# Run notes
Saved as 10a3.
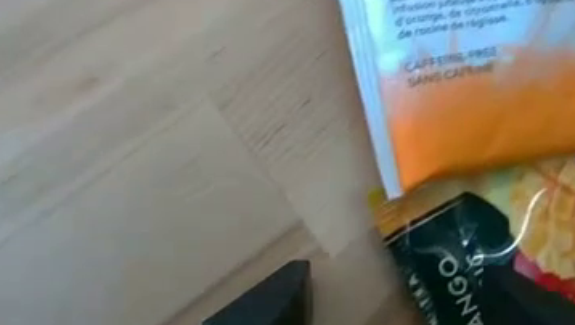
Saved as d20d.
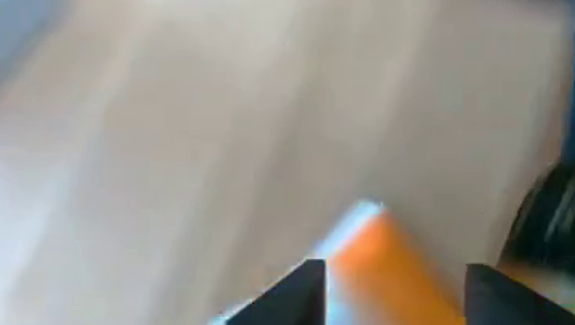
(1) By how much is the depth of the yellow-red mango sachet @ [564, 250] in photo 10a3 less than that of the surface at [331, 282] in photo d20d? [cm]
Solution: 3.5 centimetres
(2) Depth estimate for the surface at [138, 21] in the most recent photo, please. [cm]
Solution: 18.9 centimetres
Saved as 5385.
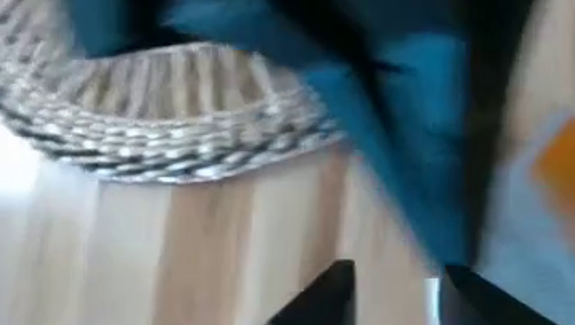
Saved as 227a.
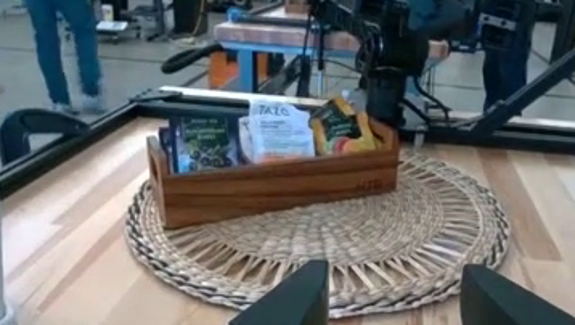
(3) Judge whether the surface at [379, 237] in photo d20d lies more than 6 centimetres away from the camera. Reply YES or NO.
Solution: YES
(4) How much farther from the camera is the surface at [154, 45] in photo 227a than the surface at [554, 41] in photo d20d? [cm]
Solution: 503.0 centimetres
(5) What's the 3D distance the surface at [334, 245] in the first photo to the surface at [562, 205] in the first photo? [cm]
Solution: 5.2 centimetres
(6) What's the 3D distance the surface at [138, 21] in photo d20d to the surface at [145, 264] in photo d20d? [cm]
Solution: 8.4 centimetres
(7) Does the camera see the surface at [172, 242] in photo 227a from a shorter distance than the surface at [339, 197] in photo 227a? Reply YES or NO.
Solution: YES
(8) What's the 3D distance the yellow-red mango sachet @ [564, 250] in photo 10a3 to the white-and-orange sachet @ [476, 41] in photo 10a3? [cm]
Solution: 4.9 centimetres
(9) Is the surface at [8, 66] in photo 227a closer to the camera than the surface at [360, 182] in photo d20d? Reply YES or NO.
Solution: NO
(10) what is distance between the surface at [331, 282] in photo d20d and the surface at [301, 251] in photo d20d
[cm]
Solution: 1.4 centimetres
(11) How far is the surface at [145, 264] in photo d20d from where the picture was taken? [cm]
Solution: 16.1 centimetres
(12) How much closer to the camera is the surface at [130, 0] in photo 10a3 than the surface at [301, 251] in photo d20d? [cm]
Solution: 4.9 centimetres
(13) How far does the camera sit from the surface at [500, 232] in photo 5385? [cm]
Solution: 18.3 centimetres
